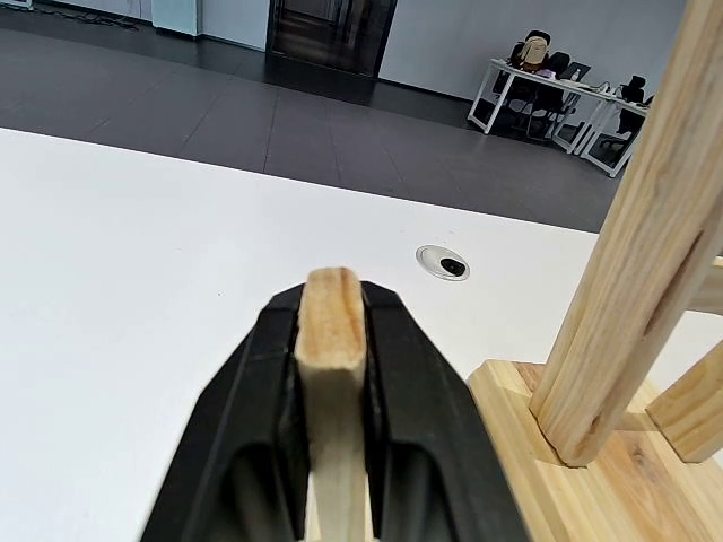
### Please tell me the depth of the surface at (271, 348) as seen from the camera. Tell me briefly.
Maybe 2.6 in.

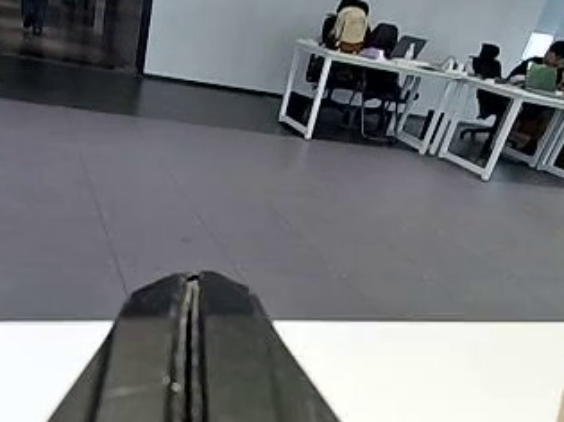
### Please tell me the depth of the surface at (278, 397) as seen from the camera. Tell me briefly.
Maybe 2.5 in.

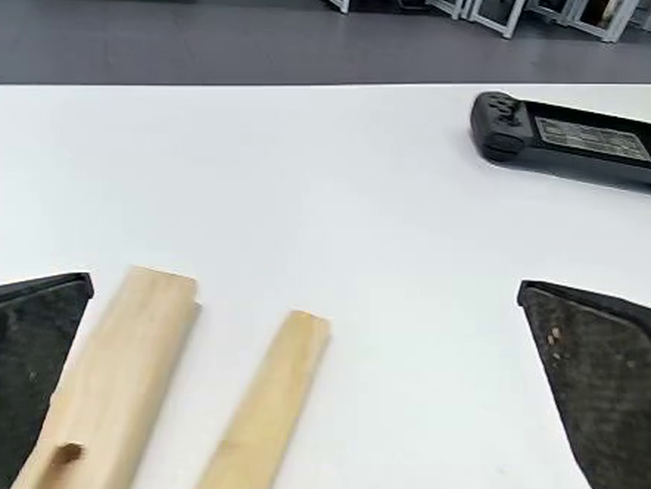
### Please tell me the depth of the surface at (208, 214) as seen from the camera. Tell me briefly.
Maybe 11.8 in.

